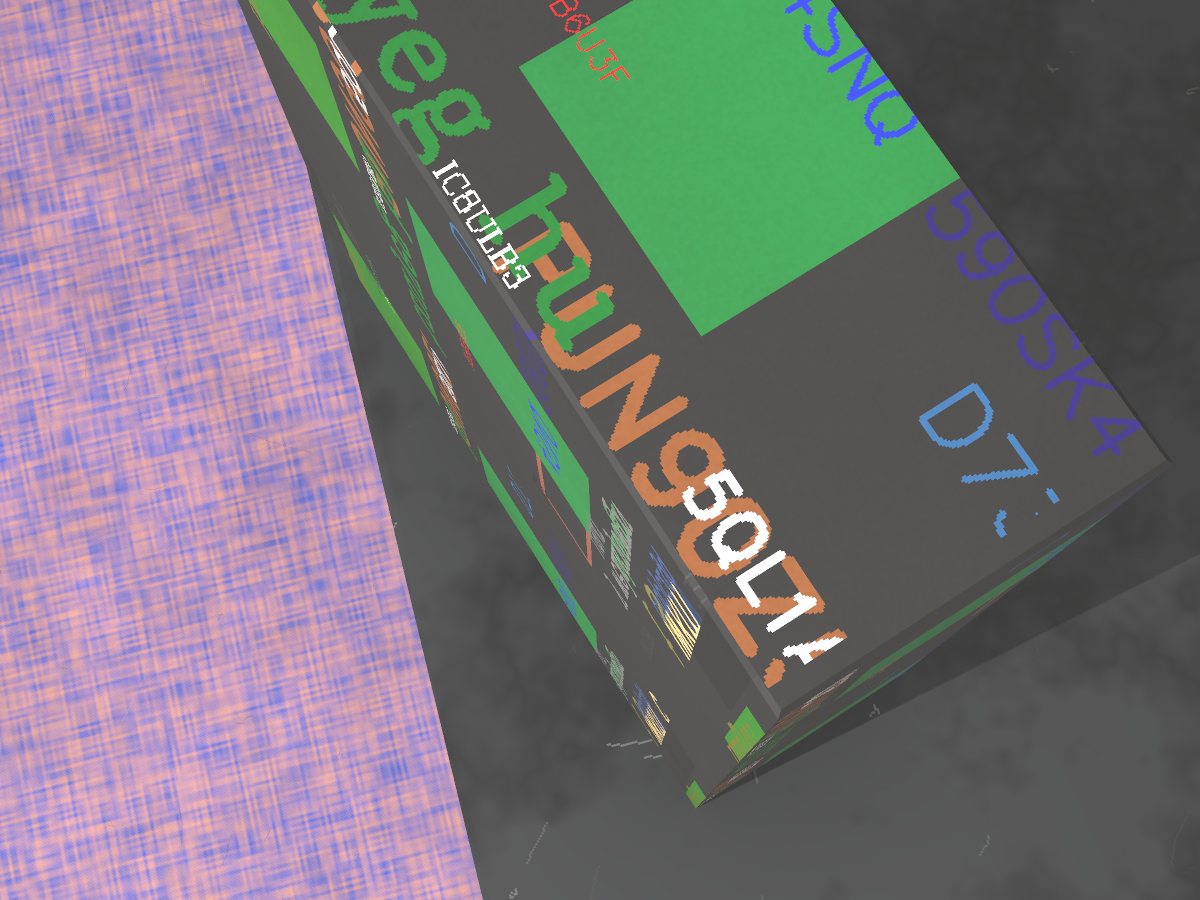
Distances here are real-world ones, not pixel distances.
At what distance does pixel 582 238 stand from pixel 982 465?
5.6cm

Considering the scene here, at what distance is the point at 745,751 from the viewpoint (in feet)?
0.86

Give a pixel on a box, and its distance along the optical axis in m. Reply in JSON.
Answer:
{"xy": [709, 336], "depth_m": 0.223}

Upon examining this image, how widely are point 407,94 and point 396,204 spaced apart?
0.150 ft

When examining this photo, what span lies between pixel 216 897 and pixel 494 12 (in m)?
0.86

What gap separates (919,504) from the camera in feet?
0.71

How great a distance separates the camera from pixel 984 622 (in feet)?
1.40

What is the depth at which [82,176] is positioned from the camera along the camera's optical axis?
1119mm

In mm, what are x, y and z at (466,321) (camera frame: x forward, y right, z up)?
(278, -20, 20)

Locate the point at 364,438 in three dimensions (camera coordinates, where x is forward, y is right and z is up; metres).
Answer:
(1.079, -0.139, 0.007)

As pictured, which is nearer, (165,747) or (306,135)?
(306,135)

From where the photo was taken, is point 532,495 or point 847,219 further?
point 532,495

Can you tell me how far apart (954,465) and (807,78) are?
0.05 meters

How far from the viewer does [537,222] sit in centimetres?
22.6

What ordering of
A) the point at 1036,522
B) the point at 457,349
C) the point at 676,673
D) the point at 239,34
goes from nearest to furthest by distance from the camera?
1. the point at 1036,522
2. the point at 676,673
3. the point at 457,349
4. the point at 239,34

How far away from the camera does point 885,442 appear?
0.720 feet

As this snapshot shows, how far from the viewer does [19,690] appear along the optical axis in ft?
3.43

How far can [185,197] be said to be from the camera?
1.12 meters
